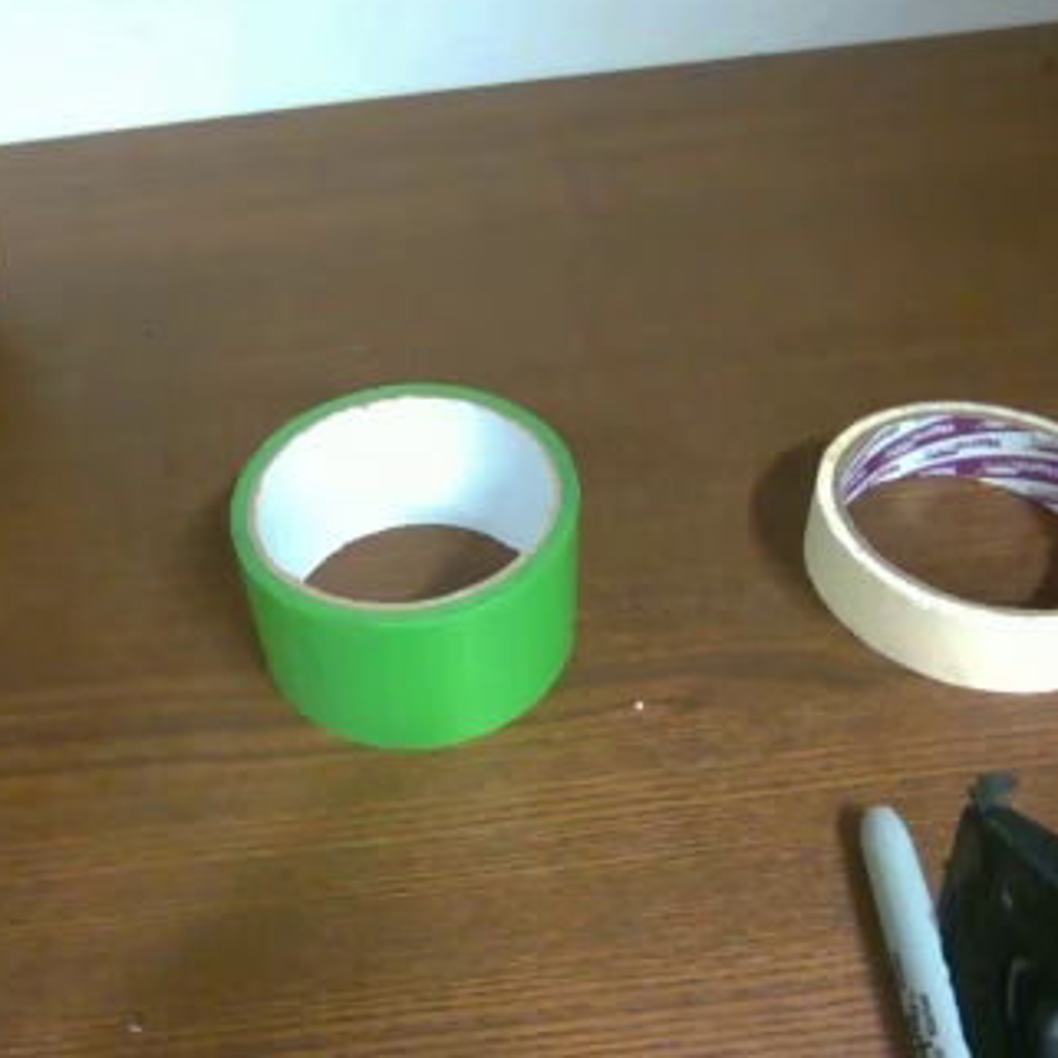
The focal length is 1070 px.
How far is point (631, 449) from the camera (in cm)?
35.7
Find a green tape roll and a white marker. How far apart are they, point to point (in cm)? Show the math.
Green tape roll: at (407, 654), depth ≈ 25.1 cm
White marker: at (908, 934), depth ≈ 22.7 cm
Difference across the image ≈ 12.1 cm
Depth difference = 25.1 - 22.7 = 2.4 cm
Straight-line distance = √(difference across the image² + depth difference²) = √(12.1² + 2.4²) = 12.3 cm
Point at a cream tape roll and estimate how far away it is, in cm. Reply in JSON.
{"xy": [993, 631], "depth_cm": 26.6}
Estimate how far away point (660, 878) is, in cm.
24.5
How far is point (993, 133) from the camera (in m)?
0.513
